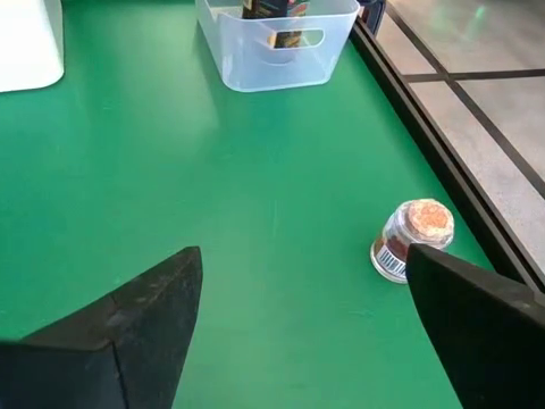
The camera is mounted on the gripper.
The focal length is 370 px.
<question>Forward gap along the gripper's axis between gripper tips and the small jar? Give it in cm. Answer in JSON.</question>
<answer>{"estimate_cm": 11.8}</answer>
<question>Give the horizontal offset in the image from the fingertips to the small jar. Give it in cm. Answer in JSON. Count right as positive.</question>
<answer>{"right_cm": 8.6}</answer>
